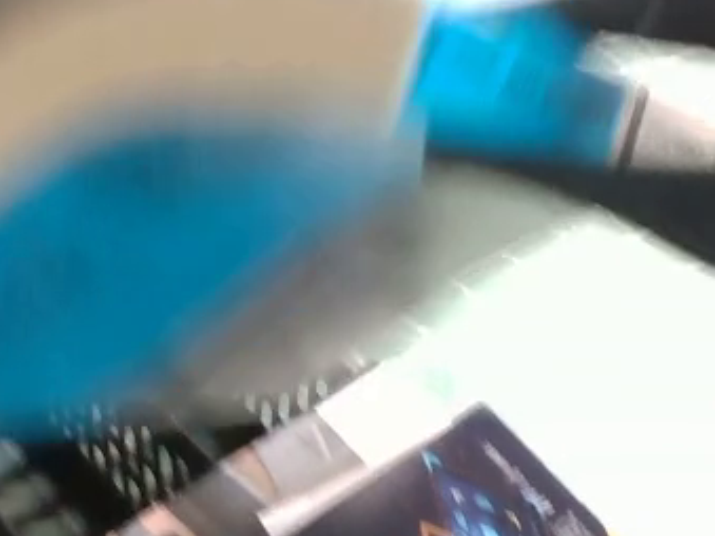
> So how far away from us is the point at (155, 530) in this picture?
45.0 cm
> Distance, the point at (155, 530) to the point at (7, 448)?
16.2 cm
> the depth at the point at (526, 482)?
47.2 cm
> At what distance from the camera does the point at (505, 515) appear?
45.9 cm
